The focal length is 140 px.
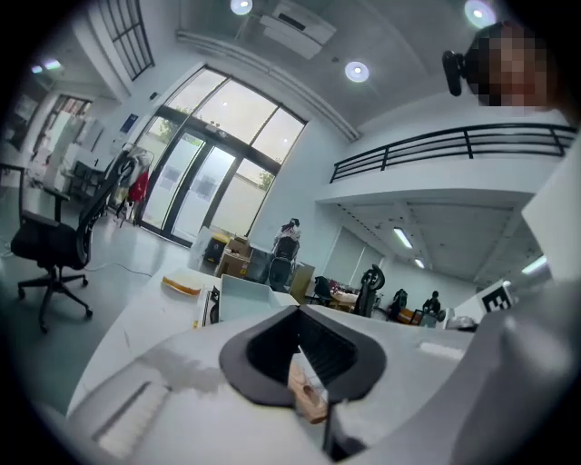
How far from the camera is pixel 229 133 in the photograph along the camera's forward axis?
2.49 meters

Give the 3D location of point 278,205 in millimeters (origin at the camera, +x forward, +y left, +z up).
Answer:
(3014, 323, 619)

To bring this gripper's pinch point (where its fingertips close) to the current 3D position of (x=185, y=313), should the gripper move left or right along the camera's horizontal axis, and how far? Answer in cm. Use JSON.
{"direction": "left", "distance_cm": 32.5}

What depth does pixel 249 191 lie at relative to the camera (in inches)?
114.08

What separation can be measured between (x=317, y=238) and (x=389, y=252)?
11.247ft

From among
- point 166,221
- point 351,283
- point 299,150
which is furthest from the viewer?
point 351,283

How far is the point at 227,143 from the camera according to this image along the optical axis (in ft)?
8.12

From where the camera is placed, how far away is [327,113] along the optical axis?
283.8cm

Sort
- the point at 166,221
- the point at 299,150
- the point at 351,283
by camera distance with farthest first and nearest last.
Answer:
the point at 351,283, the point at 299,150, the point at 166,221

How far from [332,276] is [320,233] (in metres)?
1.42

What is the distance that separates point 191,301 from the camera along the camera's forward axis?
37.0 centimetres

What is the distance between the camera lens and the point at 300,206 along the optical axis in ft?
10.50

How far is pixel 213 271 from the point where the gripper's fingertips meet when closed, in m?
2.65

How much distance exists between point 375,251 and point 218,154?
567.1 cm

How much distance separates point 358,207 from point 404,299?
3065 millimetres

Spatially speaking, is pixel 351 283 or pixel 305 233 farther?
pixel 351 283

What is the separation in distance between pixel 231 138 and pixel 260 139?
0.69 meters

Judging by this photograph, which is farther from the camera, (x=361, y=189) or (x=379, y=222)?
(x=379, y=222)

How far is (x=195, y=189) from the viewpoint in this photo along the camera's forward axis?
2.39 meters

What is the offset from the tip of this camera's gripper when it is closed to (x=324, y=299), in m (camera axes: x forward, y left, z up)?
(3.104, -0.793, -1.610)

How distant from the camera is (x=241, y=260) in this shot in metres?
2.16

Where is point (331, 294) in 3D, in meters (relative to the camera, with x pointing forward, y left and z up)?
(3.132, -0.958, -1.508)

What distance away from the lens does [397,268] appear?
14.872ft

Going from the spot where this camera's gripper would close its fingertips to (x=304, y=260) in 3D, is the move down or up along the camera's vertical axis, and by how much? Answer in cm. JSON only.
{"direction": "down", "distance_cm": 63.0}

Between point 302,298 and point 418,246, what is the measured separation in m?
3.53

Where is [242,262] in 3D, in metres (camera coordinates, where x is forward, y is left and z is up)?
(2.174, 0.828, -0.492)

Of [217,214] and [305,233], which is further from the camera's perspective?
[305,233]
